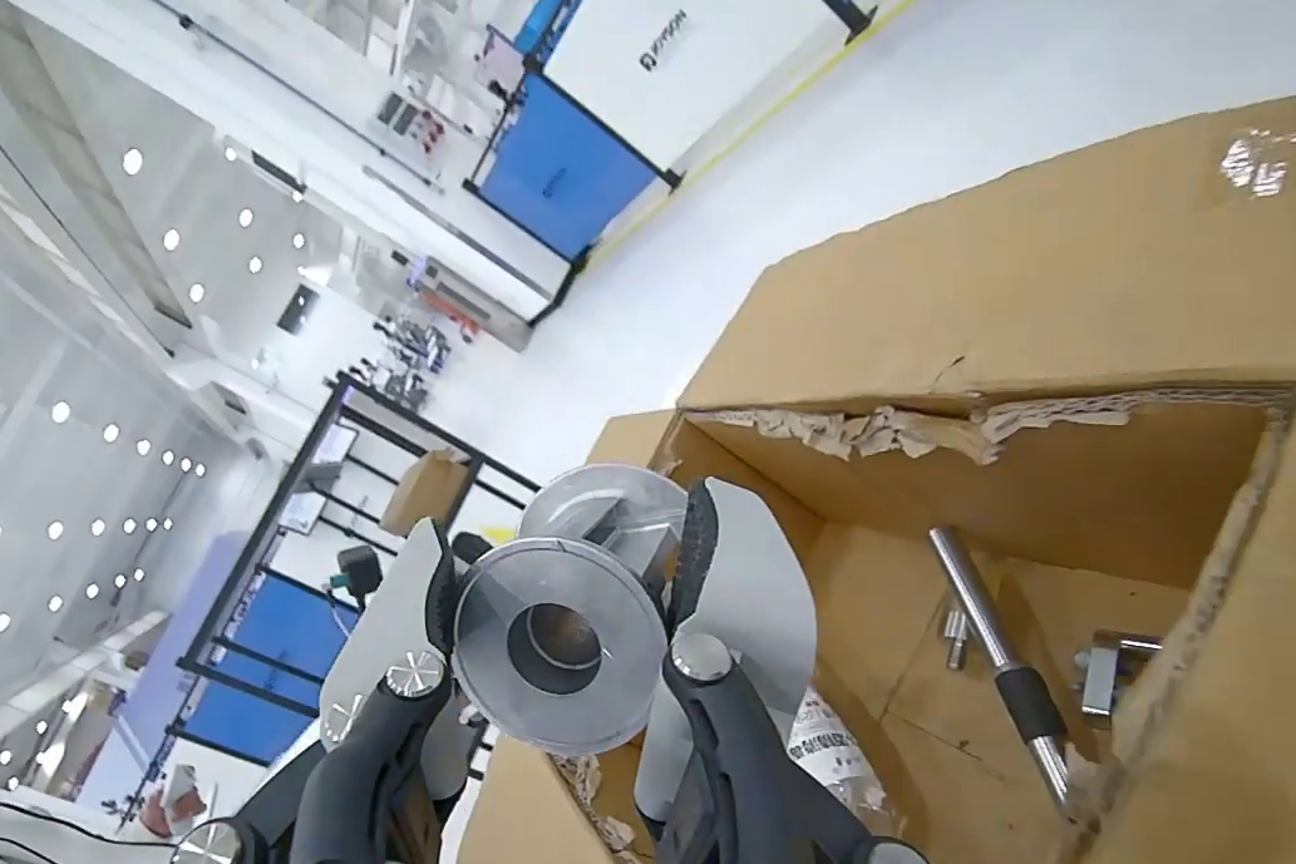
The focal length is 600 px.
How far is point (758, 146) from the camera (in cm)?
287.5
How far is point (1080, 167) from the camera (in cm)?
20.9
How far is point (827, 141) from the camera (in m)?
2.298
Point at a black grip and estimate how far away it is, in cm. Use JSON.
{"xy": [1026, 699], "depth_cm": 26.6}
